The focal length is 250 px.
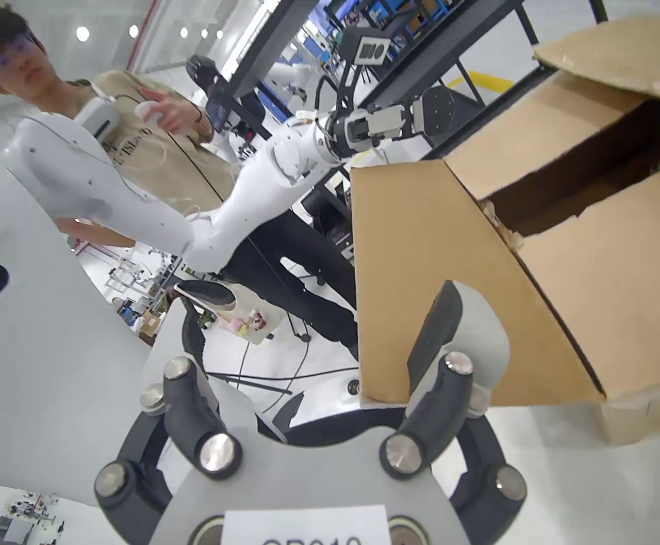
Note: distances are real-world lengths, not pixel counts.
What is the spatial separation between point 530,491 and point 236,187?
58.3cm

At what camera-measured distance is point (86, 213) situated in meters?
0.38

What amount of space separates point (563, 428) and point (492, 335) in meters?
0.26

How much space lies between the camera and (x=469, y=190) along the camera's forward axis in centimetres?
23.9

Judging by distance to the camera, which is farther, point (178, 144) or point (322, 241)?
point (322, 241)

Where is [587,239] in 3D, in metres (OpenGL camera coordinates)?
(0.169, 0.020, -0.147)

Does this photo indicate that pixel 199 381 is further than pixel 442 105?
No

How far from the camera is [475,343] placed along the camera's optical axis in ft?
0.24

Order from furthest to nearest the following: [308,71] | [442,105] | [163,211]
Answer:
[308,71] > [163,211] > [442,105]

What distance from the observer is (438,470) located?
0.891ft

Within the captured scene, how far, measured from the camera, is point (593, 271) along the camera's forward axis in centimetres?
13.7

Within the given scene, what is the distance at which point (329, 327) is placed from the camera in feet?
3.48

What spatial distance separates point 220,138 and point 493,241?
61.39 inches

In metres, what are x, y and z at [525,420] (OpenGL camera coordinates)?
(0.207, -0.154, -0.241)

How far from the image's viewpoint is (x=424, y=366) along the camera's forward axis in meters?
0.08

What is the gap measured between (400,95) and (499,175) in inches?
19.94

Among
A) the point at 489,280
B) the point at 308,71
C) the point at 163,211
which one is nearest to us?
the point at 489,280

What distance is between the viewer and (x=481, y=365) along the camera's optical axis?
0.07m

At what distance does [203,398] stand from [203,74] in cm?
162.4

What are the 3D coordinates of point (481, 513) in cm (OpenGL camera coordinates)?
(3.9, -5.9, -5.6)

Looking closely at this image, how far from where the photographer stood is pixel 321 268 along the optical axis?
95.3 centimetres

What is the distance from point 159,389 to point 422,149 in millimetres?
1660

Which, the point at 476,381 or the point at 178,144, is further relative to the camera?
the point at 178,144
